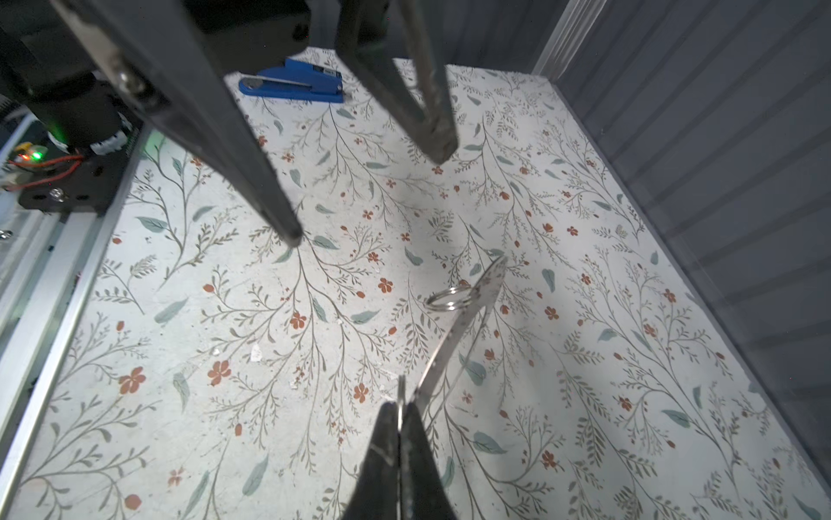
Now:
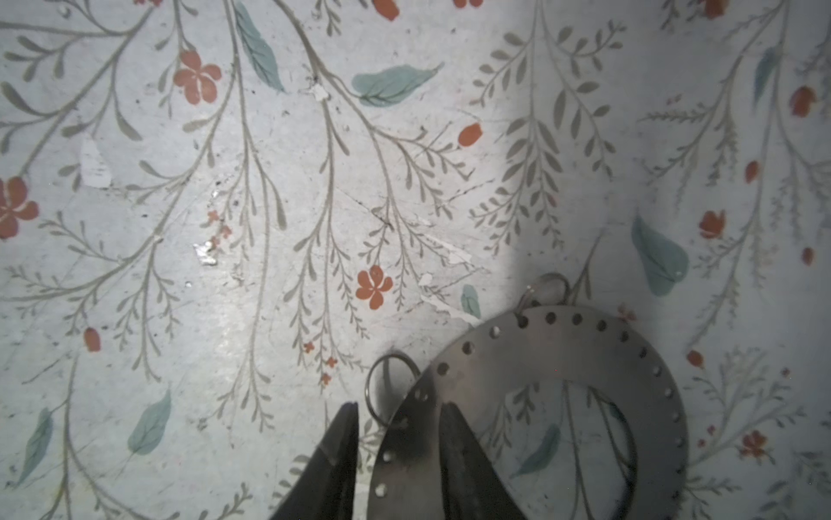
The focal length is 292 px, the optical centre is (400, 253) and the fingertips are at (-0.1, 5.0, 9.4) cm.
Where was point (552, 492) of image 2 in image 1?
[458, 501]
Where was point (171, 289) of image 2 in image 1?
[277, 401]
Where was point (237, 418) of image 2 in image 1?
[298, 467]
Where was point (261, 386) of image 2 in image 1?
[311, 447]
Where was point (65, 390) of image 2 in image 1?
[219, 458]
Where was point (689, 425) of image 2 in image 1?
[513, 451]
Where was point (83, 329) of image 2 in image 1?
[235, 424]
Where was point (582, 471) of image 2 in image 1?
[470, 485]
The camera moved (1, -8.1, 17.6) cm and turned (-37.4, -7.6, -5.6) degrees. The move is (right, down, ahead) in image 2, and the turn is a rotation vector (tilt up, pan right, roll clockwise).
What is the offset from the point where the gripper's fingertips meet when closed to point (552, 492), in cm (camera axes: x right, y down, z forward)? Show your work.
In image 1: (458, 501)
Lens distortion: small
With the camera's turn undone = (458, 501) rotated by (37.4, 7.6, 5.6) degrees = (470, 275)
Shift in y = 275 - 492 = -217 px
Pixels from centre = 275 - 253 = 22 px
Depth = (focal length · move down - pixels from centre · move ahead) / shift = (292 · (-8.1) - 22 · 17.6) / (-217) = (-2365.2 - 387.2) / (-217) = -2752.4 / (-217) = 12.7 cm
Right of the camera ≈ 6.6 cm
Down from the camera ≈ 9.8 cm
Offset = (right, down, depth) - fingertips = (6.6, 9.8, 12.7) - (-0.1, 5.0, 9.4) = (6.7, 4.8, 3.3) cm
Between the fingers? no
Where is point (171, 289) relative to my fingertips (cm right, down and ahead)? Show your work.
In image 1: (277, 401)
Lens distortion: small
With the camera's turn undone = (277, 401) rotated by (37.4, 7.6, 5.6) degrees = (326, 188)
Shift in x = 326 - 171 = 155 px
Pixels from centre = 326 - 400 = -74 px
Depth = (focal length · move right - pixels from centre · move ahead) / shift = (292 · 1 - (-74) · 17.6) / 155 = (292 - (-1302.4)) / 155 = 1594.4 / 155 = 10.3 cm
Right of the camera = (x - centre x) · depth / focal length = (171 - 400) · 10.3 / 292 = -8.1 cm
Down from the camera = (y - centre y) · depth / focal length = (289 - 253) · 10.3 / 292 = 1.3 cm
Offset = (right, down, depth) - fingertips = (-8.1, 1.3, 10.3) - (-0.1, 5.0, 9.4) = (-8.0, -3.7, 0.9) cm
Between the fingers? no
